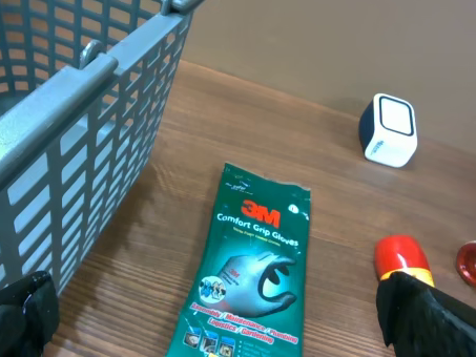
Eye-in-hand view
I need to know which of the packet @ (241, 314) and the basket @ (24, 108) is farther from the camera. -> The packet
I'd like to know the width of the white barcode scanner @ (388, 134). [centimeters] -> 10.8 cm
